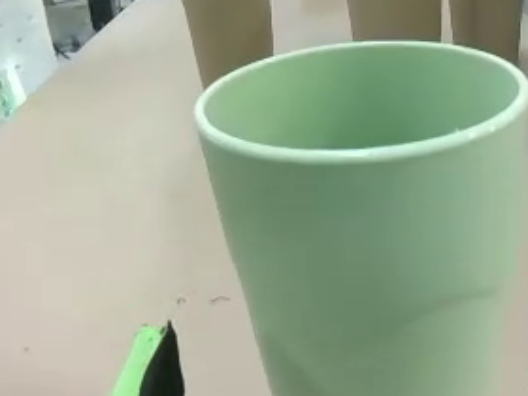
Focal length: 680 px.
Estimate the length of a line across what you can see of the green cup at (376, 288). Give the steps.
Real size: about 6.7 cm
Endpoints: (252, 321), (515, 253)
Size in the image = sqrt((515 - 252)^2 + (321 - 253)^2) = 272 px
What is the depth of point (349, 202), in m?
0.129
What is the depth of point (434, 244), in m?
0.135
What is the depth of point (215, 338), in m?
0.340
